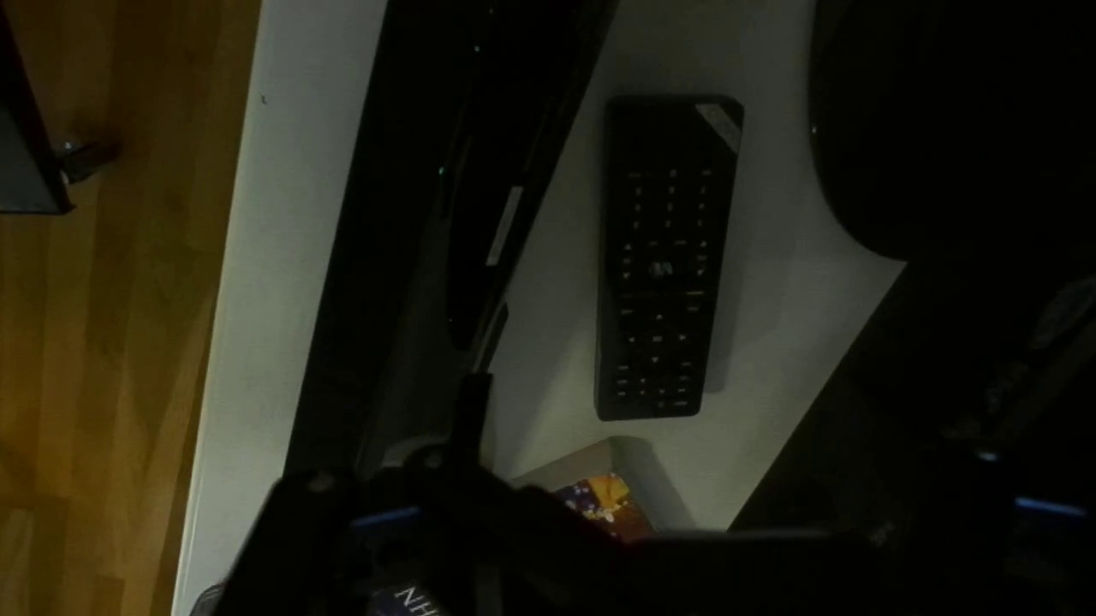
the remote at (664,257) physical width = 6 centimetres.
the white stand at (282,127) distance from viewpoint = 25 centimetres.
